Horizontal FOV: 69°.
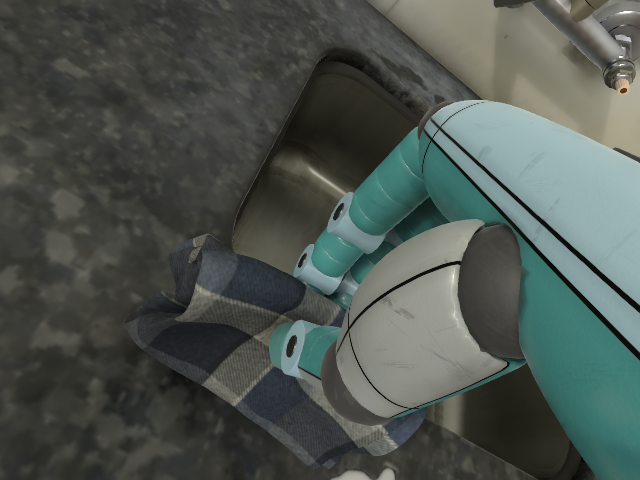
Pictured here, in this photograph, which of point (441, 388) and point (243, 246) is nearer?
point (441, 388)

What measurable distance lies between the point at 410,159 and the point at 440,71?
0.496 meters

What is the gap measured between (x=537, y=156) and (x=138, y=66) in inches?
12.47

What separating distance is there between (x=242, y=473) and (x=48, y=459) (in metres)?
0.095

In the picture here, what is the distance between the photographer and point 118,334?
0.247 meters

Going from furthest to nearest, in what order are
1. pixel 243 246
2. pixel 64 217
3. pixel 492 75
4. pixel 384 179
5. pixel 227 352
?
pixel 492 75 > pixel 243 246 > pixel 64 217 > pixel 227 352 > pixel 384 179

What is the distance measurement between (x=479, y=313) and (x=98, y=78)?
312 mm

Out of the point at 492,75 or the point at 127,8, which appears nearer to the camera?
the point at 127,8

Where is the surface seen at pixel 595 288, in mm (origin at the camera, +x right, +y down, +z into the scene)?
(39, 7, 65)

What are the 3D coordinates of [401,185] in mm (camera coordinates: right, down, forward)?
(27, -18, 154)

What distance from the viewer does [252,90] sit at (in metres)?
0.386

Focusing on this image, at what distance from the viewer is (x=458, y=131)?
11.6cm

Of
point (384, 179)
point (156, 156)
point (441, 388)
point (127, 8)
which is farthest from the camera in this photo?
point (127, 8)

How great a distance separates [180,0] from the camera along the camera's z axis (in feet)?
1.268

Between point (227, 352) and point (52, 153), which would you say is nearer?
point (227, 352)

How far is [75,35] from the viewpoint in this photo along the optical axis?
315mm

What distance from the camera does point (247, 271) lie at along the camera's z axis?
0.179 meters

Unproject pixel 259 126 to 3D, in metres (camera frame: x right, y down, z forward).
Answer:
(-0.049, -0.091, 0.372)

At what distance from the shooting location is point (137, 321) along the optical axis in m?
0.205

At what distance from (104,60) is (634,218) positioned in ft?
1.115

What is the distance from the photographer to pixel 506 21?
21.28 inches

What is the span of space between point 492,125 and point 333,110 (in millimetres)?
470

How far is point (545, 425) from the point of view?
1.582 ft
